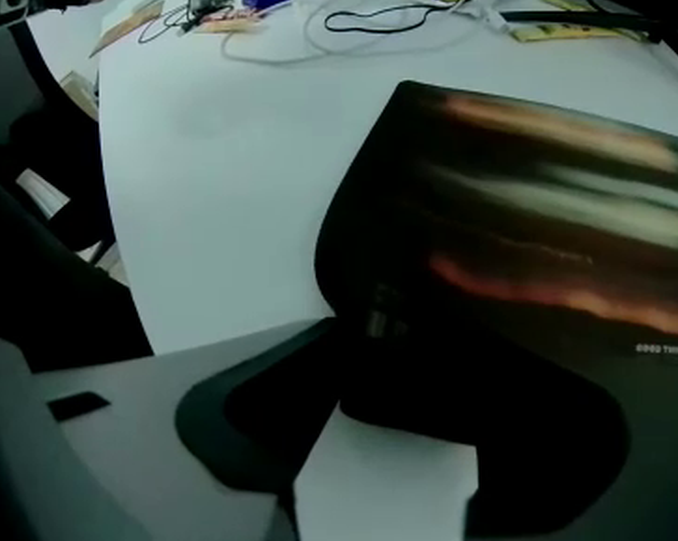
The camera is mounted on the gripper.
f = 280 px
**Question:** Work out how far the spot at pixel (594, 99) is from the camera's viewpoint.
**Answer:** about 0.127 metres

**Question:** Work out how far the spot at pixel (514, 144) is from the camera's viewpoint.
**Answer:** about 0.132 metres

**Question:** Work out how far the spot at pixel (258, 75) is from the camera's viewpoint.
**Answer:** about 0.222 metres

**Question:** Work out how far the spot at pixel (294, 331) is from the camera's viewpoint.
**Answer:** about 0.133 metres

**Question:** Work out how far the spot at pixel (389, 4) is from the camera's viewpoint.
**Answer:** about 0.227 metres

**Question:** Work out how far the spot at pixel (423, 6) is from the camera's viewpoint.
**Answer:** about 0.210 metres

**Question:** What is the direct line distance between the spot at pixel (258, 75) and the spot at pixel (389, 4)?
**Answer:** about 0.179 metres

**Question:** depth of the spot at pixel (497, 170)
**Answer:** about 0.130 metres

